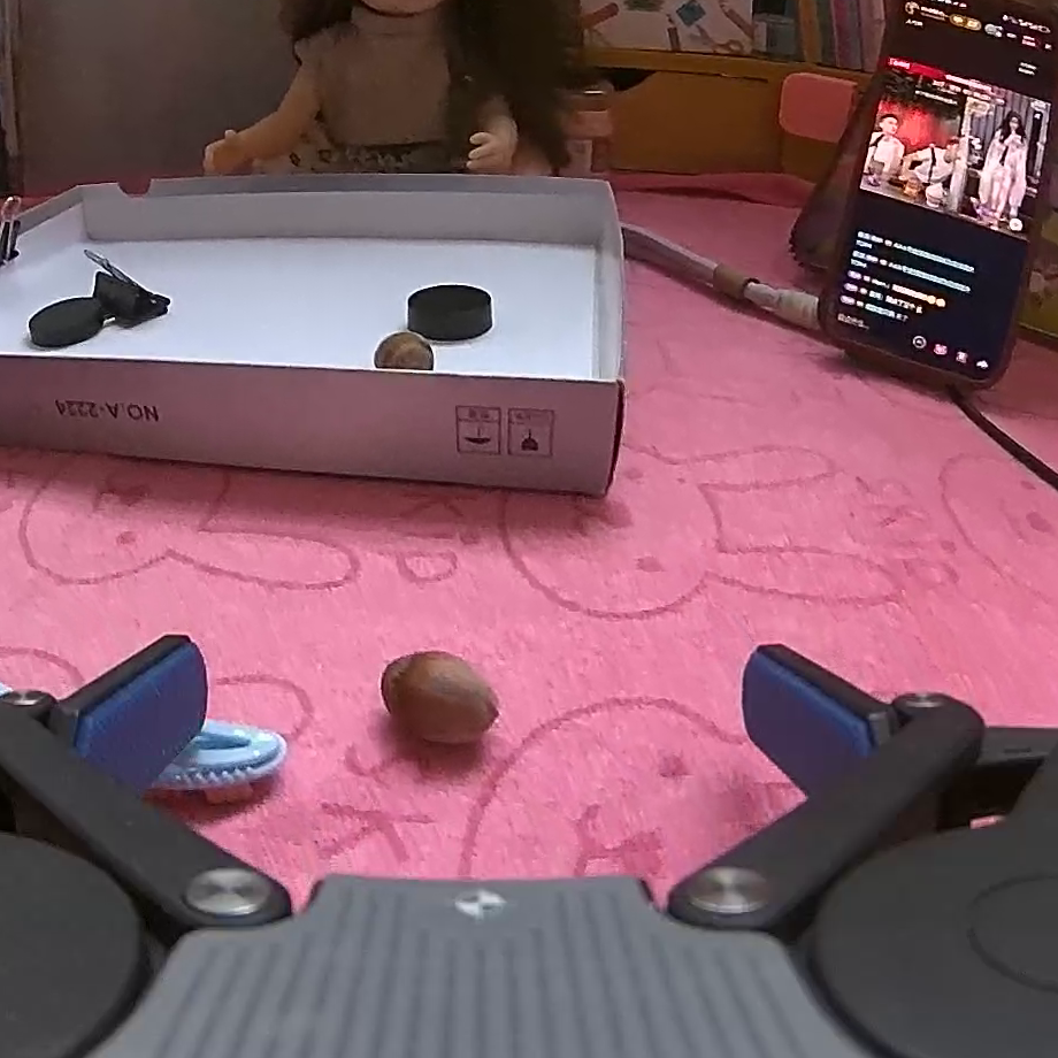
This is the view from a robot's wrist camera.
<question>Using a heat-style depth colormap where near is light and far is dark, would the phone or the doll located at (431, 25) be the lighter patch? Answer the phone or the doll.</question>
<answer>The phone.</answer>
<question>With the origin at the phone and x increasing to the right in the image, is the nut located at (437, 695)'s x coordinate negative or positive?</question>
<answer>Negative.</answer>
<question>If the arm was aimed at the phone but stopped at the nut located at (437, 695), on which side of its target did it miss, right or left?</question>
<answer>Left.</answer>
<question>A shout from the camera bounces off each object. Which of the phone or the doll sends its echo back quicker?</question>
<answer>The phone.</answer>
